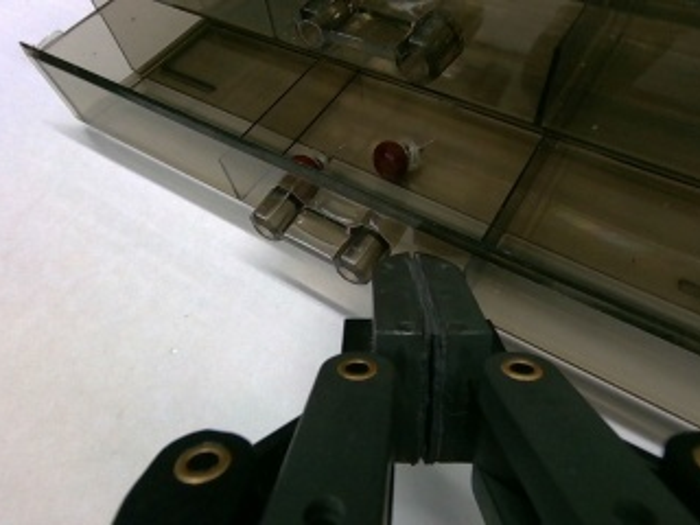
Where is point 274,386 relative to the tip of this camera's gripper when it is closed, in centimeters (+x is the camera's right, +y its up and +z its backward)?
(-3.2, -2.3, -0.4)

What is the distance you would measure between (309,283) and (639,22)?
0.091m

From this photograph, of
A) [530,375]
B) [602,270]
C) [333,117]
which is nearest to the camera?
[530,375]

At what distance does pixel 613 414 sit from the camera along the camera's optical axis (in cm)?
8.8

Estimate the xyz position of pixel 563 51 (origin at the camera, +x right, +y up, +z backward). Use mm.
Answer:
(38, 38, -83)

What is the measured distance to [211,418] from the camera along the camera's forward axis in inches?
4.48

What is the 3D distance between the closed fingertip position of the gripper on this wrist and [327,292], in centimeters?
2.5

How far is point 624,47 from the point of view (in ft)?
0.250

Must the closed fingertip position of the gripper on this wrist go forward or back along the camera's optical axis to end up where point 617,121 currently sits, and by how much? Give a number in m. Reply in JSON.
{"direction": "back", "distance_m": 0.025}

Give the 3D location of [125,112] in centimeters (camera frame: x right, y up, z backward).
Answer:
(-8.1, 5.5, -17.6)

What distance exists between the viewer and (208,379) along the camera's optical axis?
119 mm

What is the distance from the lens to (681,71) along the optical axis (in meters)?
0.074

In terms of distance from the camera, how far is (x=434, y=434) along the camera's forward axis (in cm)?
7.3

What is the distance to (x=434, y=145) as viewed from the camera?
144 mm

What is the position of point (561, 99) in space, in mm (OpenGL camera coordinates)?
(41, 32, -90)

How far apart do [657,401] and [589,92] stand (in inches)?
2.32

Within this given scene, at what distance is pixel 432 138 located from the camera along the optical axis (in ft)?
0.476

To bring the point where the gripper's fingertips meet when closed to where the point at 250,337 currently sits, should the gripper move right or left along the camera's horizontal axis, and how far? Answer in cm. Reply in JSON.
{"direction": "left", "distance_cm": 3.9}

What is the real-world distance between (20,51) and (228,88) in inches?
4.28

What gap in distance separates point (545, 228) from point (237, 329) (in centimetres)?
8.6

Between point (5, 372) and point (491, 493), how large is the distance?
4.96 inches

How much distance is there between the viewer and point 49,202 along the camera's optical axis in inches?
6.27

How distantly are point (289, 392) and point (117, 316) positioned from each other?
0.180 feet

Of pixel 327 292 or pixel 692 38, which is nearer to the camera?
pixel 692 38

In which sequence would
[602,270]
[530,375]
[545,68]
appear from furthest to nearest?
[602,270]
[545,68]
[530,375]

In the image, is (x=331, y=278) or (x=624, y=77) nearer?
(x=624, y=77)

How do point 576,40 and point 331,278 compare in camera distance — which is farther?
point 331,278
